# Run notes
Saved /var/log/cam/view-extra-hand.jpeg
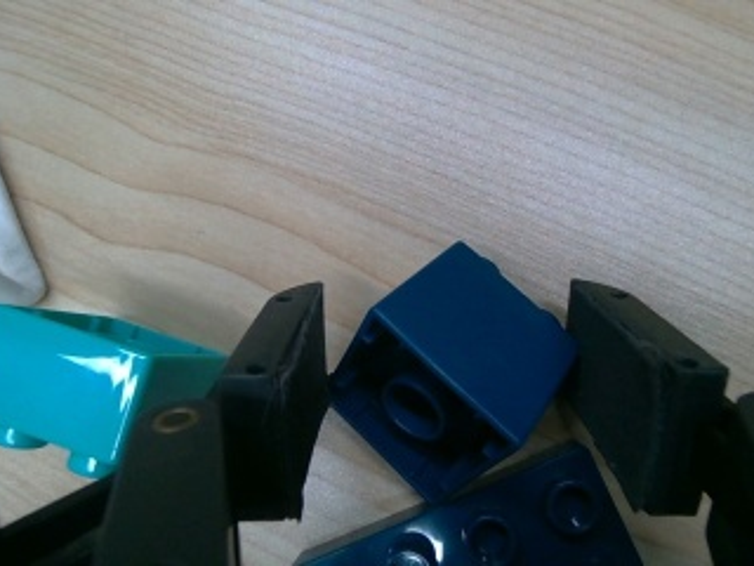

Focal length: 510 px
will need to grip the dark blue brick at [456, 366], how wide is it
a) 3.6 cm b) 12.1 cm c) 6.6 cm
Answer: a)
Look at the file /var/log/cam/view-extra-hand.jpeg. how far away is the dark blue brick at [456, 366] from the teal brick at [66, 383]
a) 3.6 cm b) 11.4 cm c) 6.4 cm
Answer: c)
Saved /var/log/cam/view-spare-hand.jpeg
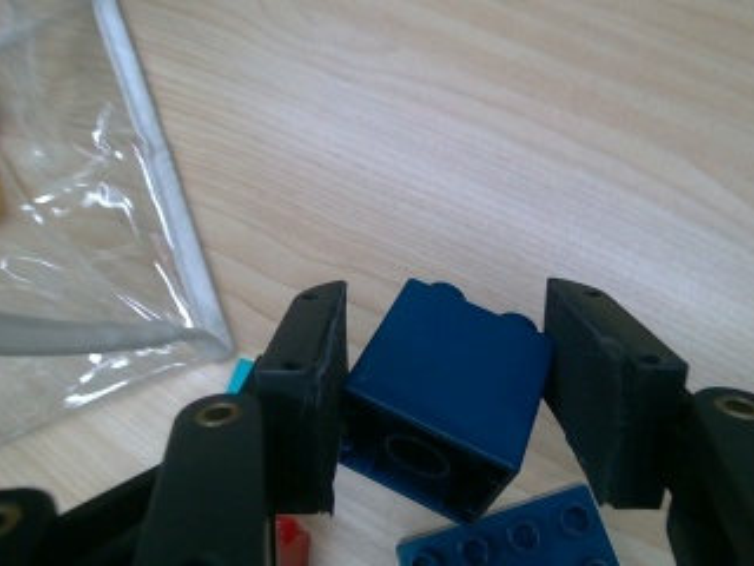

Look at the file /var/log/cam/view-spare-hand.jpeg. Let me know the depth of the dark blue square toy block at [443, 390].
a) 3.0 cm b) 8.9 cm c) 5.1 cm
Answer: b)
